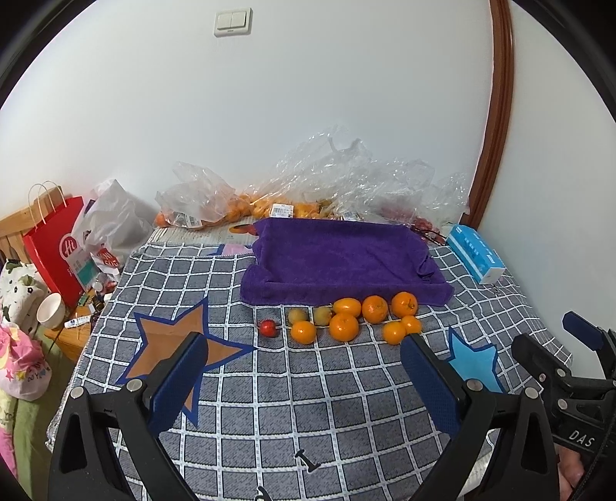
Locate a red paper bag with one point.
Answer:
(54, 247)

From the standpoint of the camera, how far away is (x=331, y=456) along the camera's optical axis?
192 mm

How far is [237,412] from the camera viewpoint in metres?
0.221

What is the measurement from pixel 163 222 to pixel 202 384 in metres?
0.413

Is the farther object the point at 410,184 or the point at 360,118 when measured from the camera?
the point at 360,118

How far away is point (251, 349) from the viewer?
0.287 metres

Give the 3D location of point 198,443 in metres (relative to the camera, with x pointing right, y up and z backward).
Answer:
(-0.115, -0.190, -0.185)

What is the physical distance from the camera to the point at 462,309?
0.366m

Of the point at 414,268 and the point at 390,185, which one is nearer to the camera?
the point at 414,268

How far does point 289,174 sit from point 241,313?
0.346m

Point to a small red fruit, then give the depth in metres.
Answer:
[268, 328], 0.304 metres

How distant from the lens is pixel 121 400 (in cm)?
5.2

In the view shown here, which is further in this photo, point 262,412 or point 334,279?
point 334,279

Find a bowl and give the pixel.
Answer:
[50,310]

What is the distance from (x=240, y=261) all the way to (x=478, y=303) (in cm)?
47.3

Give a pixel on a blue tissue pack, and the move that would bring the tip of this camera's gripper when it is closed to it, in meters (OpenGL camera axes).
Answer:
(476, 251), offset (0.390, 0.073, -0.303)

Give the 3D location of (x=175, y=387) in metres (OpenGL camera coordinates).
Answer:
(-0.049, -0.045, -0.072)

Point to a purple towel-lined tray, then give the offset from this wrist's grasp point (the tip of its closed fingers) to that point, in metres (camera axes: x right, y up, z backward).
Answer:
[339,258], offset (0.069, 0.052, -0.328)

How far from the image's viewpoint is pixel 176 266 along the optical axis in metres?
0.400

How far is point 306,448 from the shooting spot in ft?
0.645

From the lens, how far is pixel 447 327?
0.335 meters

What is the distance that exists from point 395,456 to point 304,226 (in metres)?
0.443
